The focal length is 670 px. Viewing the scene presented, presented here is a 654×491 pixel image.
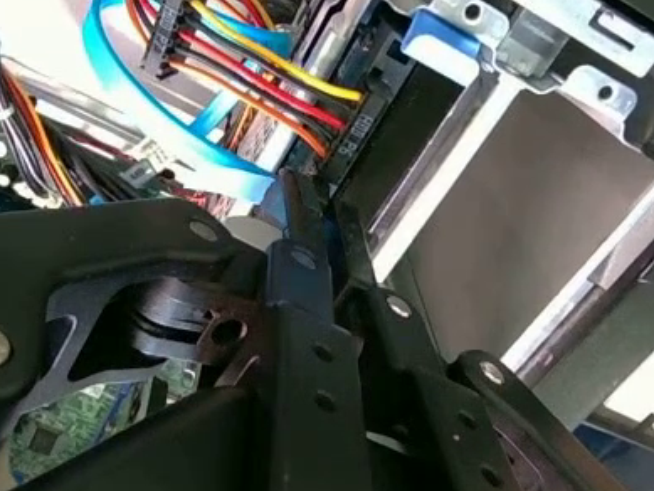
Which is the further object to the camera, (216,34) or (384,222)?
(384,222)

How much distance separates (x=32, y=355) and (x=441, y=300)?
8.62 inches

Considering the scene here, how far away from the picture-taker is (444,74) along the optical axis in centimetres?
14.8

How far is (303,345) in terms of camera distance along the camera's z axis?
0.092 meters

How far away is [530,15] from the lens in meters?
0.149

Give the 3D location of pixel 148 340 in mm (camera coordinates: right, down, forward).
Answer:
(-30, 16, 108)

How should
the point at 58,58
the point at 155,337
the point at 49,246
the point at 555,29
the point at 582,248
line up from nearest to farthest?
the point at 49,246, the point at 155,337, the point at 555,29, the point at 582,248, the point at 58,58

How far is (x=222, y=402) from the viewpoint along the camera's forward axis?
85 mm

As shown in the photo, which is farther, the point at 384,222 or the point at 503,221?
the point at 503,221

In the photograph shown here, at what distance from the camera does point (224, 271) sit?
0.114 meters

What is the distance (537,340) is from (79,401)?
0.286 meters

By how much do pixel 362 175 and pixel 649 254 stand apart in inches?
2.70

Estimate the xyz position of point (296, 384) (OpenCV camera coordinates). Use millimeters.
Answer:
(-4, 17, 84)

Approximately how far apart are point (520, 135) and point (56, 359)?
0.218m

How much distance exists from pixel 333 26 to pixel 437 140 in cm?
3.9

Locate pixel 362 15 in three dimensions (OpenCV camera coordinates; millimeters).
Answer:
(8, -53, 156)

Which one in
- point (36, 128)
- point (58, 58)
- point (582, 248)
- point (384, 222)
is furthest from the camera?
point (58, 58)

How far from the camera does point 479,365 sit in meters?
0.121

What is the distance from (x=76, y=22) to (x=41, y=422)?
23.1 centimetres

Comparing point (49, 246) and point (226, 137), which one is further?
point (226, 137)

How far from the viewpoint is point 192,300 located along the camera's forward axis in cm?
10.8

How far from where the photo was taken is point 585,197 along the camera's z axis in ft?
0.680

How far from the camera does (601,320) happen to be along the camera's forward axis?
166 millimetres
